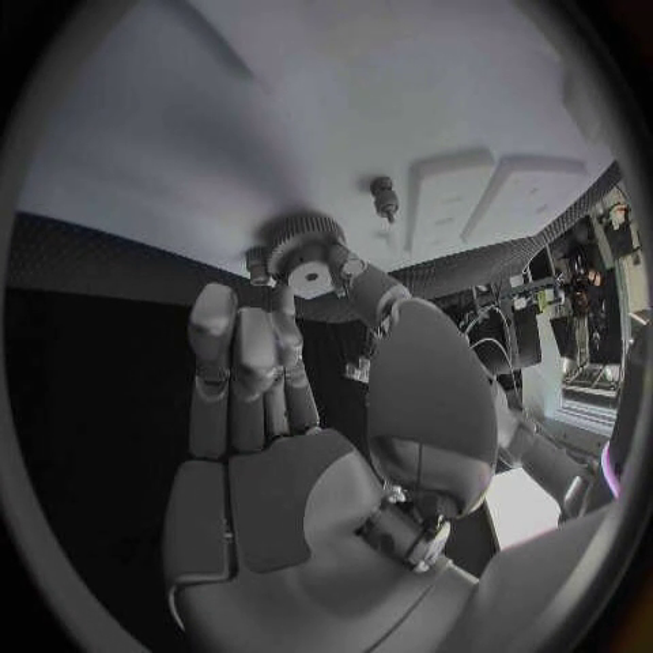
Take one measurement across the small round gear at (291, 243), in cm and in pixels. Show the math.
True size ≈ 4.8 cm
Edges: (268, 256), (334, 221)
Size in pixels = sqrt((334 - 268)^2 + (256 - 221)^2) = 75 px
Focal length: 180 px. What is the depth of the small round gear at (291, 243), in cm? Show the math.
Distance = focal length * true size / size in pixels = 180 * 4.8 / 75 = 11.5 cm
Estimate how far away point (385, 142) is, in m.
0.065
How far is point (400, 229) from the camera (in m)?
0.141
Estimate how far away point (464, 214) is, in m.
0.112
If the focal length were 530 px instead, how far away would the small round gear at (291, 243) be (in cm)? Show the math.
Distance = focal length * true size / size in pixels = 530 * 4.8 / 75 = 33.9 cm
